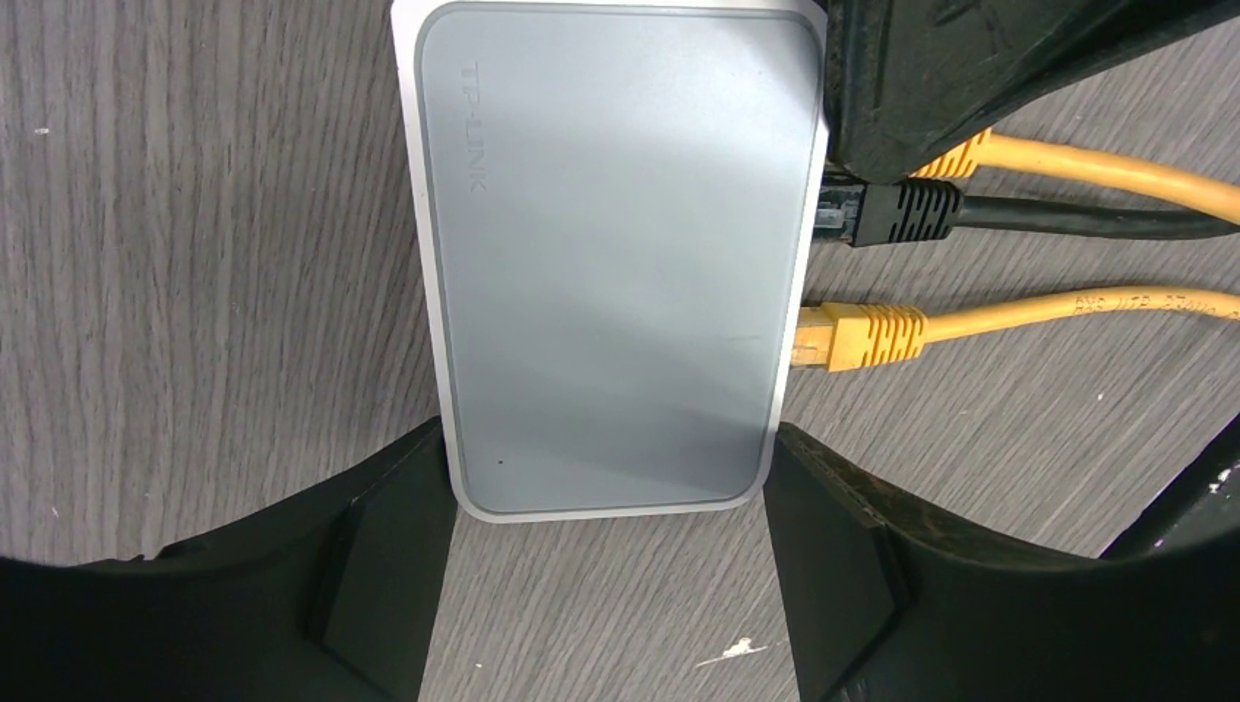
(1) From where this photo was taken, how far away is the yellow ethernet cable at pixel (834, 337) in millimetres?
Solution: 134 mm
